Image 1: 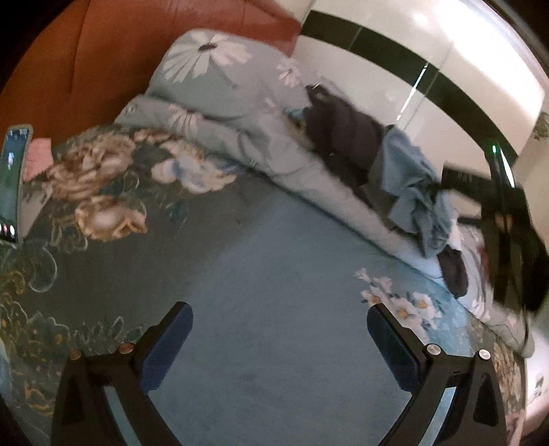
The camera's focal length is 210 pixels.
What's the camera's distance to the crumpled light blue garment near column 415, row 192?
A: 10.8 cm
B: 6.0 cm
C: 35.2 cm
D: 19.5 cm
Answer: C
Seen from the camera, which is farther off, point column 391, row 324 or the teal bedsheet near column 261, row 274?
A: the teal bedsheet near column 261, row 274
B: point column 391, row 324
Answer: A
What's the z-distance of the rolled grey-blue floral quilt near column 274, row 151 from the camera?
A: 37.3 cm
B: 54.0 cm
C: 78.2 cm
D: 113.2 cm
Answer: A
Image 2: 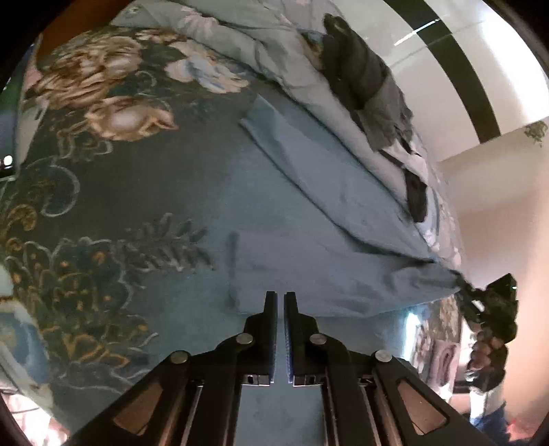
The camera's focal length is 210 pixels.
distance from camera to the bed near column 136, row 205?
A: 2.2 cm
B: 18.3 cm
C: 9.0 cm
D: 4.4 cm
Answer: B
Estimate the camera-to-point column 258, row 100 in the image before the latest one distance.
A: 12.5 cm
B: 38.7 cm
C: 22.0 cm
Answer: B
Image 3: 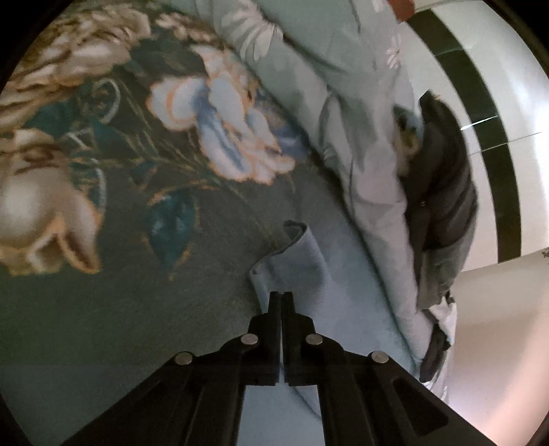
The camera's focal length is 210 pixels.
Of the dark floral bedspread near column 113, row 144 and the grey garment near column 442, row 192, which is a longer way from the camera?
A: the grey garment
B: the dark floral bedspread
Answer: A
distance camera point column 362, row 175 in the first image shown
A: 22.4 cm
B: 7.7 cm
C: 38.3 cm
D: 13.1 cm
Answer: C
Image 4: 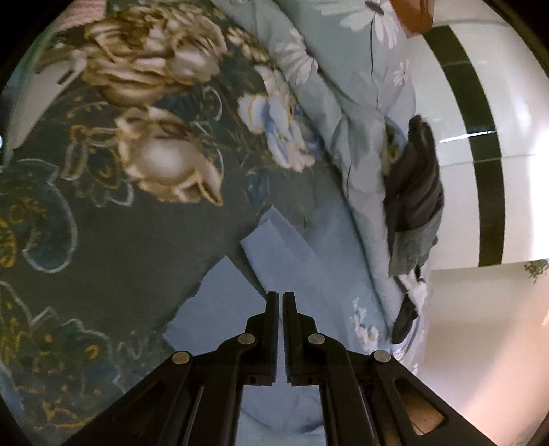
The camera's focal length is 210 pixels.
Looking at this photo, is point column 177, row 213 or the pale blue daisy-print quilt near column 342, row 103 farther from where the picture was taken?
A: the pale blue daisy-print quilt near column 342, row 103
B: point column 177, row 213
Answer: A
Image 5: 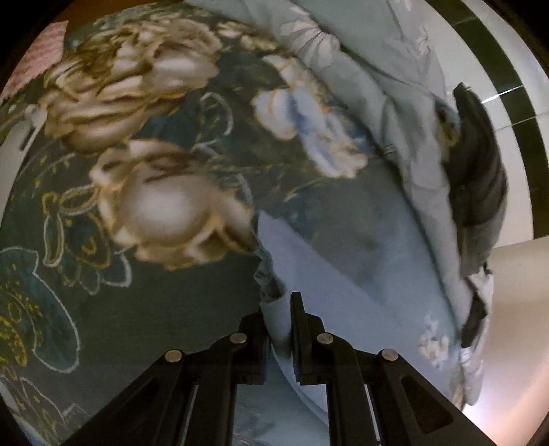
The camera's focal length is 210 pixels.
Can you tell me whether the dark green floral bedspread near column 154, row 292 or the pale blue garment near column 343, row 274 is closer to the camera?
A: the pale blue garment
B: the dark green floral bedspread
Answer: B
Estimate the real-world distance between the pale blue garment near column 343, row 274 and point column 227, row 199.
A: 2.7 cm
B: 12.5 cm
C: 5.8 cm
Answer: B
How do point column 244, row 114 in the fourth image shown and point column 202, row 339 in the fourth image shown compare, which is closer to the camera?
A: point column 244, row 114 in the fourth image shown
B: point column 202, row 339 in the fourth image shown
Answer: B
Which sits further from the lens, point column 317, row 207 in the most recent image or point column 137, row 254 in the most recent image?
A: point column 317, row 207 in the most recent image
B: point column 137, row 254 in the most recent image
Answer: A
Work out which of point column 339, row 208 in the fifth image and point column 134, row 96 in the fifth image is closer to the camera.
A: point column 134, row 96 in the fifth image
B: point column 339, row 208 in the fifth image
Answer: A
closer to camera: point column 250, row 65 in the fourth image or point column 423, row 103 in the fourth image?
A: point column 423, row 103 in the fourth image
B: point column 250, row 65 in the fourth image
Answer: B
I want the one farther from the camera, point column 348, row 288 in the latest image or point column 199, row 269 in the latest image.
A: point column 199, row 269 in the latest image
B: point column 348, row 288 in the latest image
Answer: B
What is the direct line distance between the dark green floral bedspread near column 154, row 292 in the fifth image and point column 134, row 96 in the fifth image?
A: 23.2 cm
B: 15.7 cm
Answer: B
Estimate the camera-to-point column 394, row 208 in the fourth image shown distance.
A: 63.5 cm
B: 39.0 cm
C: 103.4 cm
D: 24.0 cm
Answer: B
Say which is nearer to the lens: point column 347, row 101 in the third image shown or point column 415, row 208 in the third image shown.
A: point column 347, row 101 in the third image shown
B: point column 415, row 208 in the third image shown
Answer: A
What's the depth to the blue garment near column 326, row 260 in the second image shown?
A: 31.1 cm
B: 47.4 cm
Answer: A
